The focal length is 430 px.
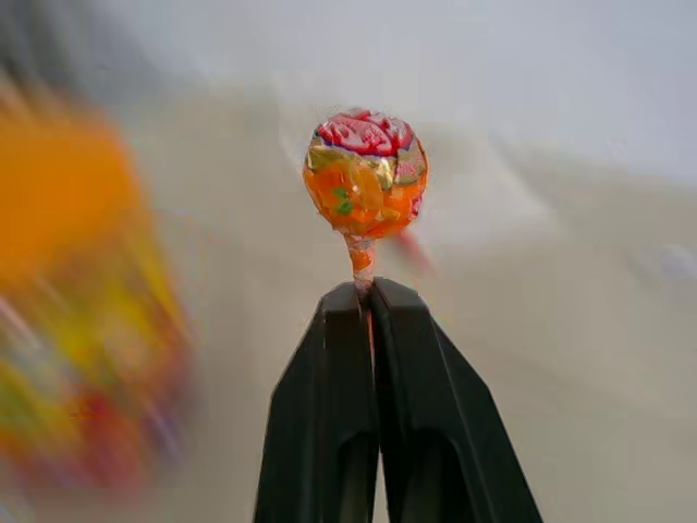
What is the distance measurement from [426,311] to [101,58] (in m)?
1.00

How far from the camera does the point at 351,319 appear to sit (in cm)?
7.5

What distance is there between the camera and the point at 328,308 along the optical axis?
0.271 feet

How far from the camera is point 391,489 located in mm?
69

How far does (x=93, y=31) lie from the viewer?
0.84m

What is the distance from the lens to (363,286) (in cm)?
9.6

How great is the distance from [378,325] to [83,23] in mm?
1038

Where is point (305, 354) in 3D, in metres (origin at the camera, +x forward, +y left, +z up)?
(0.072, 0.006, -0.016)

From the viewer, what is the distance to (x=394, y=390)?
6.5 cm

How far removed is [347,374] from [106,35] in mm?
1016

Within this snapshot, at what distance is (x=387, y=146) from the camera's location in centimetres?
9.0

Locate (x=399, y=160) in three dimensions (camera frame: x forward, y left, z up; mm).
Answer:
(90, -12, 21)

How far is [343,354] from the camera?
0.07 m

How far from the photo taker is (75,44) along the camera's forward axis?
84.2 cm

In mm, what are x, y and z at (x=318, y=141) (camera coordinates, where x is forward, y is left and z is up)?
(97, 5, 27)
